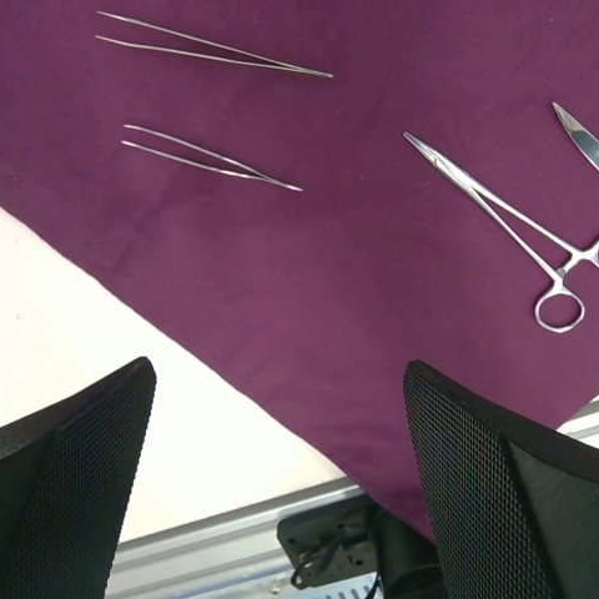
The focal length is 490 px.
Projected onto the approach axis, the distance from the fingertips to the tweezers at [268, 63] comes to 0.177 metres.
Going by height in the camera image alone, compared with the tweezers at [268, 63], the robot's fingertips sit lower.
